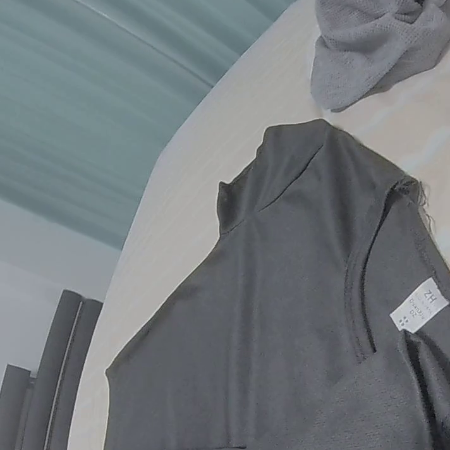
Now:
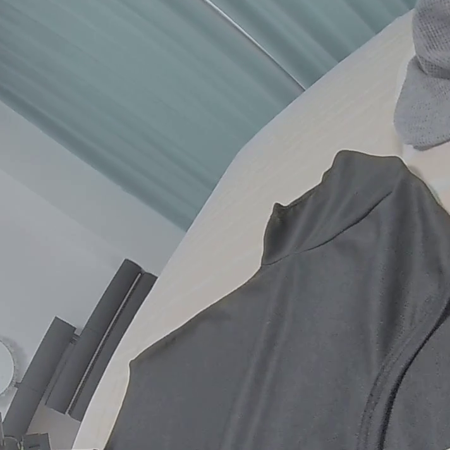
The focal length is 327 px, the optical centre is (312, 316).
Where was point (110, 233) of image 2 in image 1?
[44, 267]
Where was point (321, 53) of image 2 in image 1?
[222, 49]
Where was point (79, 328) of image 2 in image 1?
[34, 371]
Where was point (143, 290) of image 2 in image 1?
[91, 315]
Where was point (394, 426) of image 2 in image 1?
[369, 298]
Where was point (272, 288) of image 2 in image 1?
[236, 249]
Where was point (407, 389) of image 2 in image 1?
[371, 270]
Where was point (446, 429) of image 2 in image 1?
[406, 282]
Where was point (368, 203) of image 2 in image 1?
[305, 159]
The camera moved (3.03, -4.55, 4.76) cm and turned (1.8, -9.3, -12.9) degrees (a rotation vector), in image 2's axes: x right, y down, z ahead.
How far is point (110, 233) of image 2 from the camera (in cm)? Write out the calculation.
In image 1: (44, 267)
Lens distortion: too large to triangulate
Estimated depth ~ 206.1 cm
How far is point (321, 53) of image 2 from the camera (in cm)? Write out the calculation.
In image 1: (222, 49)
Lens distortion: too large to triangulate
Estimated depth ~ 119.4 cm
